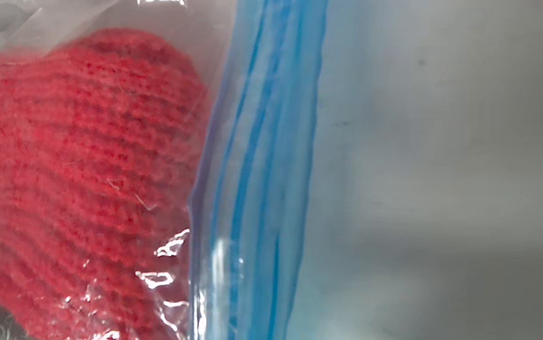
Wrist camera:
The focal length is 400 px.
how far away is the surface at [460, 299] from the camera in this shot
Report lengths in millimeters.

111 millimeters

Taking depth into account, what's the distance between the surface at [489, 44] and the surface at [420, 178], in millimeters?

32 millimeters

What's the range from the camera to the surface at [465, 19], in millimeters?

112 millimeters

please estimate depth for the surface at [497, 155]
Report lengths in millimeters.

108 millimeters

